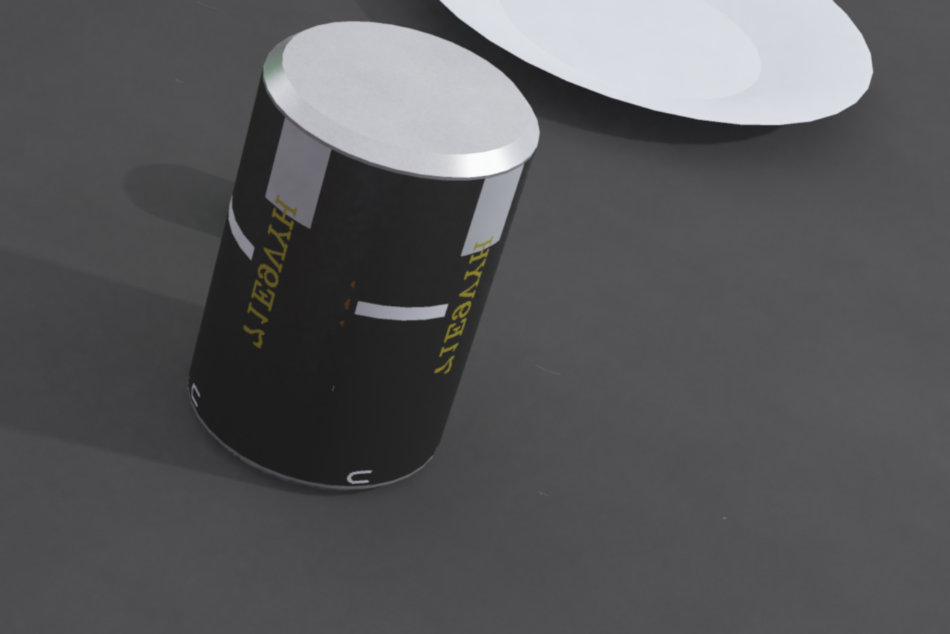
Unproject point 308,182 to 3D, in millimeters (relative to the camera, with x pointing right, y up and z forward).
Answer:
(-42, 34, 542)

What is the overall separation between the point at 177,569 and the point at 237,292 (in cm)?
7.5

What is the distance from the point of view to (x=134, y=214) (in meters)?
0.681

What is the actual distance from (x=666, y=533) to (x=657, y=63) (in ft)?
0.965

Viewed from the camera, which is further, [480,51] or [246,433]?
[480,51]

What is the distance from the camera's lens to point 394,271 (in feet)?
1.806

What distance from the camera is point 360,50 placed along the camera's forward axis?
0.571m

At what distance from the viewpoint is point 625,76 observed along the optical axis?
33.34 inches

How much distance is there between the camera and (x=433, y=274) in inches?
21.85

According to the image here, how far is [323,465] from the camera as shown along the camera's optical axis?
0.585 m

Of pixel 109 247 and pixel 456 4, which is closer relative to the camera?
pixel 109 247

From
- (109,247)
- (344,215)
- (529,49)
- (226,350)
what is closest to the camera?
(344,215)

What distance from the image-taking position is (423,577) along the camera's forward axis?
0.576 m

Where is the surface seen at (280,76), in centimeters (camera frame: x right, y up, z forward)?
(-4.9, 6.1, 55.0)

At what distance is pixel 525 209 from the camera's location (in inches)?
29.49

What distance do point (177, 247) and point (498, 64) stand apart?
0.206m

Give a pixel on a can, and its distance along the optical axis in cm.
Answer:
(358, 252), 54.7 cm

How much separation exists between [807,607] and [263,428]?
0.530 ft
